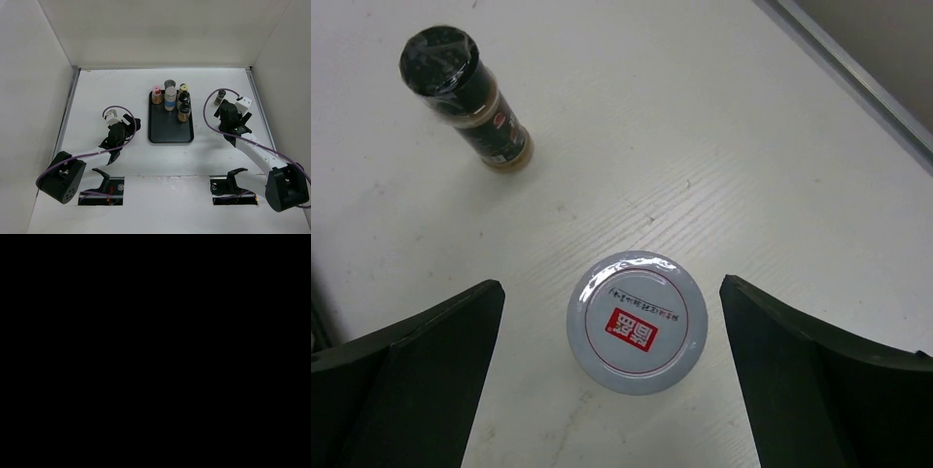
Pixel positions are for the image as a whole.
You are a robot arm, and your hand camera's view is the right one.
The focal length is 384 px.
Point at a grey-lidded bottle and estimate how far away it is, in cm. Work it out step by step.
Location: (637, 323)
Opposite edges: (573, 290), (701, 354)
Size in pixels = √((701 − 573)² + (354 − 290)²) = 143 px
Real size ≈ 6.4 cm
Depth = focal length × real size ÷ size in pixels = 384 × 6.4 ÷ 143 = 17.2 cm
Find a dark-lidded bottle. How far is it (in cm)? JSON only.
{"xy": [468, 97], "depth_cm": 20.1}
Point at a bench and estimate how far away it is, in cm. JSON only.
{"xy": [700, 146], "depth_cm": 28.4}
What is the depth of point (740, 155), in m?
0.281
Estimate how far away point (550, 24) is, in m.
0.320
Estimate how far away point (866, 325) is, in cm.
24.6
